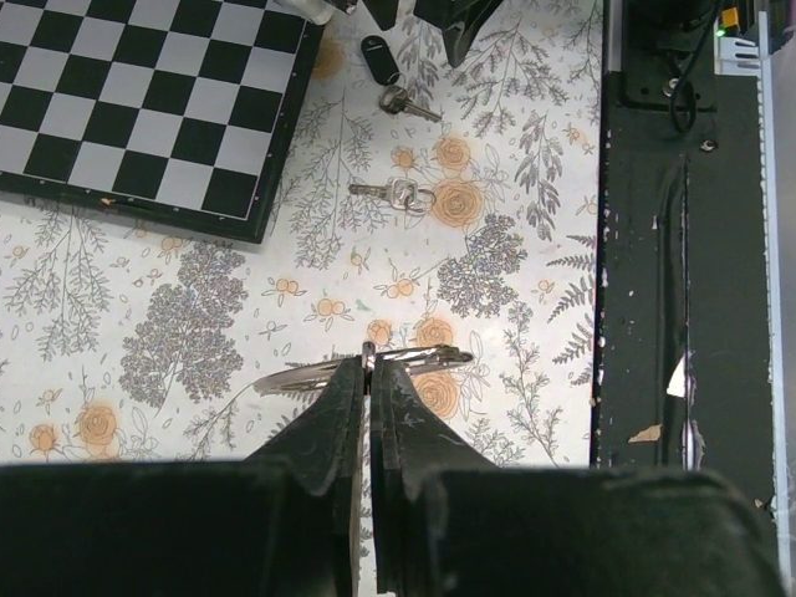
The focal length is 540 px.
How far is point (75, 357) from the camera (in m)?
0.390
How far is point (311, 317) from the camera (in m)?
0.393
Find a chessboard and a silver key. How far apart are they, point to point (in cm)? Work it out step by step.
Chessboard: at (111, 105), depth ≈ 41.3 cm
Silver key: at (397, 102), depth ≈ 42.9 cm
Difference across the image ≈ 22.3 cm
Depth difference = 42.9 - 41.3 = 1.6 cm
Total distance = √(difference across the image² + depth difference²) = √(22.3² + 1.6²) = 22.4 cm
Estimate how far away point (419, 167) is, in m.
0.419
